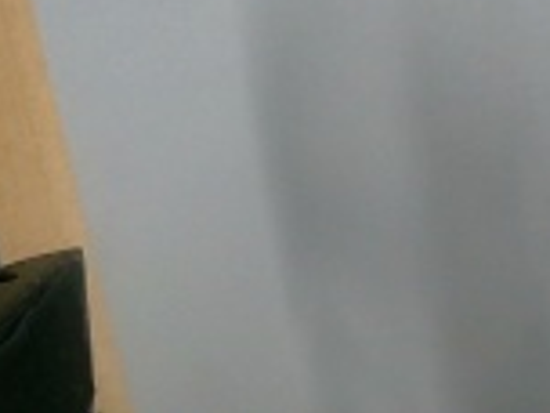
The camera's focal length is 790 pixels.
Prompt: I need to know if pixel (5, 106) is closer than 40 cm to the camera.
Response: Yes

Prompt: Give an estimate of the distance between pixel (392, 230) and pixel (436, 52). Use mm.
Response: 33 mm

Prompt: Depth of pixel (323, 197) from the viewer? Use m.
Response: 0.151 m

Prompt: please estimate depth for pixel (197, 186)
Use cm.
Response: 15.5 cm

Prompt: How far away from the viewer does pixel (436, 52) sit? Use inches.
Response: 5.6 in

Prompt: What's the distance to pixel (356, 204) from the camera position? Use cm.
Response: 15.0 cm

